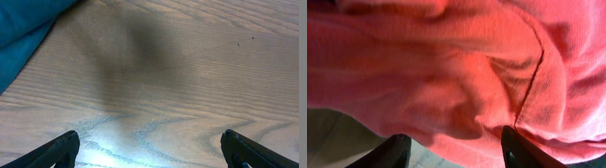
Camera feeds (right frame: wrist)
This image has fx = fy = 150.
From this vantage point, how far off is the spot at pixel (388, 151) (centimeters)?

The depth is 6.6 cm.

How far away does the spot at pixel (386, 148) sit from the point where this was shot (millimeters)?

The camera is 66 mm from the spot at pixel (386, 148).

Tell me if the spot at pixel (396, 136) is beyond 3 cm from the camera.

Yes

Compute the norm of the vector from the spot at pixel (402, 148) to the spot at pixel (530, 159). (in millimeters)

Around 62 mm.

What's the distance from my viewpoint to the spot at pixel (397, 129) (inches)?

Depth: 4.1 in.

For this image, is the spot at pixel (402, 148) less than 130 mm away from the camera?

Yes

